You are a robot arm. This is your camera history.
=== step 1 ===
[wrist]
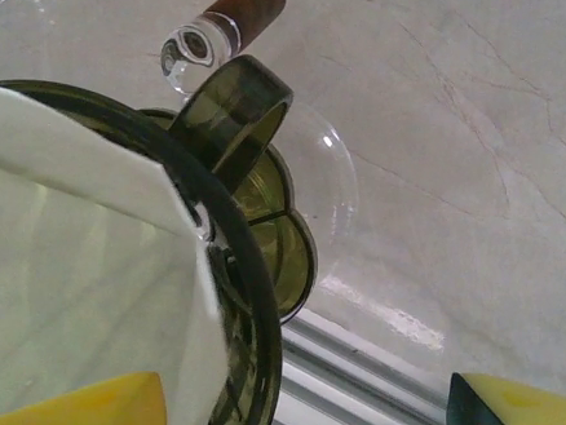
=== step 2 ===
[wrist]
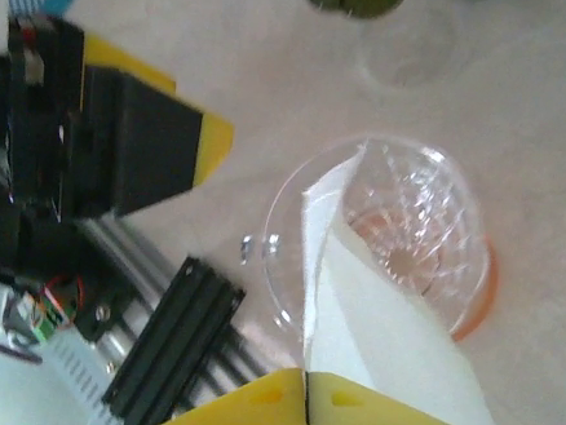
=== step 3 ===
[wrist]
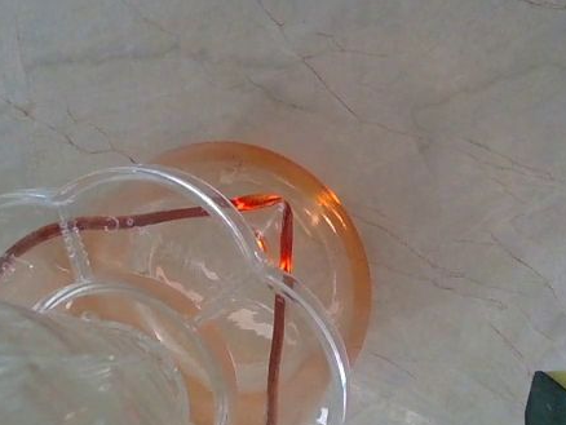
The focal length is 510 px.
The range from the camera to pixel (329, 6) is 175 millimetres.
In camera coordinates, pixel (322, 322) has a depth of 189 millimetres.
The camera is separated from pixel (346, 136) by 180 millimetres.
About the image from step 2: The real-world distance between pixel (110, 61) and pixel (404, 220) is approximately 233 millimetres.
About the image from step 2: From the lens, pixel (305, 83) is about 454 millimetres away.
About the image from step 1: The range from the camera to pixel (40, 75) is 304 millimetres.
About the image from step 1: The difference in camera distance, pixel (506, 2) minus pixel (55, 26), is -52 millimetres.
